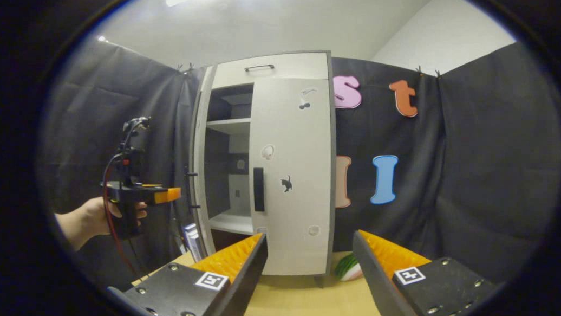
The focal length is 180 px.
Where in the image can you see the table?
[305, 305]

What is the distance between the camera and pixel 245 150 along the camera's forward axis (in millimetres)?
881

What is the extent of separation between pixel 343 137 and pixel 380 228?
666 mm

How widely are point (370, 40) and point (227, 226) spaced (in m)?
2.726

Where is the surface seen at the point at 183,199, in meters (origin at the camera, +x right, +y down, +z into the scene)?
(-0.620, 0.281, 0.944)

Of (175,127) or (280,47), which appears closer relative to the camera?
(175,127)

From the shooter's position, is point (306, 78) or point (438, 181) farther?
point (438, 181)

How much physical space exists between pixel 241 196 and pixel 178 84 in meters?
0.911

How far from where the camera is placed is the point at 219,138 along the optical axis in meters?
0.773

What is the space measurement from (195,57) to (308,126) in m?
2.494

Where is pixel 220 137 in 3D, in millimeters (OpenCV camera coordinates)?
(-287, -110, 783)

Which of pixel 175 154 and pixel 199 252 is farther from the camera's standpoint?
pixel 175 154

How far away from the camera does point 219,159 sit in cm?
78.1

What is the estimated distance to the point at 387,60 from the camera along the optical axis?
156.3 cm

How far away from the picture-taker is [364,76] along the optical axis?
2.802ft

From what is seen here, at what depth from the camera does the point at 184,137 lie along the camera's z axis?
2.957ft

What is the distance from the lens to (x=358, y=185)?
866 millimetres

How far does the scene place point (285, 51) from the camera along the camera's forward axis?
0.581 metres
